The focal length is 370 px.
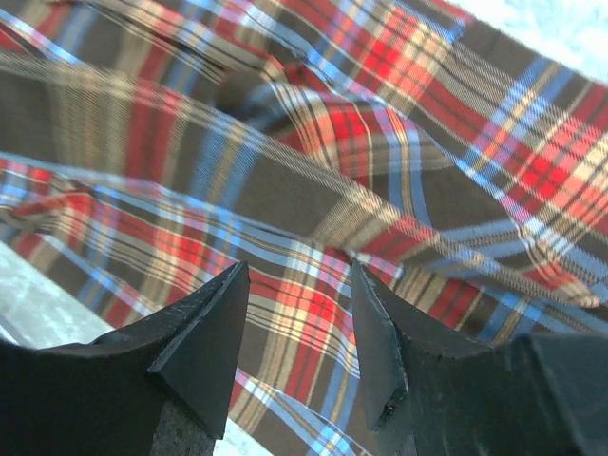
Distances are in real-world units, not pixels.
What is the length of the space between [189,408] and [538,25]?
266 mm

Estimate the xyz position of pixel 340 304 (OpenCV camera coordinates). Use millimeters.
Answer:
(19, 52, 246)

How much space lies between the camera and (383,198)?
0.736 ft

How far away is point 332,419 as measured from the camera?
26.1 cm

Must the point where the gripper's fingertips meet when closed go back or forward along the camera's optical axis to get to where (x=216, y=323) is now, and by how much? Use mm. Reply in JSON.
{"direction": "back", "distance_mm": 49}

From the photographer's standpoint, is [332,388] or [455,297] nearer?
[455,297]

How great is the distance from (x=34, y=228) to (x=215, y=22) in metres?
0.246

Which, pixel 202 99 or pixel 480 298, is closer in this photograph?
pixel 480 298

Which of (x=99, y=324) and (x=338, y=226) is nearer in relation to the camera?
(x=338, y=226)

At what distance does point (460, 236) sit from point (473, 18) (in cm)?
12.3

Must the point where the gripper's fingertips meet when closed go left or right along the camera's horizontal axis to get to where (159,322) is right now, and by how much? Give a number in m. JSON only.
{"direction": "left", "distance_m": 0.030}

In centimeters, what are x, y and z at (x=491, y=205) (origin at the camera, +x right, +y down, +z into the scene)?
(10.2, -1.2, 21.1)

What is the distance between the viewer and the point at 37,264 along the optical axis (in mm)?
341

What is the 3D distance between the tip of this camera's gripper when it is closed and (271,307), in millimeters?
126

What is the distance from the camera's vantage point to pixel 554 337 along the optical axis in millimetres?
34

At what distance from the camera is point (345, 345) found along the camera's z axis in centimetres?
25.0

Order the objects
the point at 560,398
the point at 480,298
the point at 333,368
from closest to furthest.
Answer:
1. the point at 560,398
2. the point at 480,298
3. the point at 333,368

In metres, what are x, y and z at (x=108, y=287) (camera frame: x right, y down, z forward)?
(-0.175, 0.053, 0.319)

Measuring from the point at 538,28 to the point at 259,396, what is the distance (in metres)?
0.308

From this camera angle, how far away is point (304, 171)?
0.545 ft

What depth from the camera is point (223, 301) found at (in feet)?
0.356

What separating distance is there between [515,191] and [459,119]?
0.173 feet

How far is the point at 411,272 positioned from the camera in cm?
24.1

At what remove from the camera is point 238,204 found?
7.10 inches

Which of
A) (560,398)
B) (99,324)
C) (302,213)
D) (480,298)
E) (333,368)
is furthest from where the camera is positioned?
(99,324)

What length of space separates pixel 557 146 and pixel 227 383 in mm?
199

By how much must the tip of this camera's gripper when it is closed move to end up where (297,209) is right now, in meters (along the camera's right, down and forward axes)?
(-0.001, -0.026, 0.027)
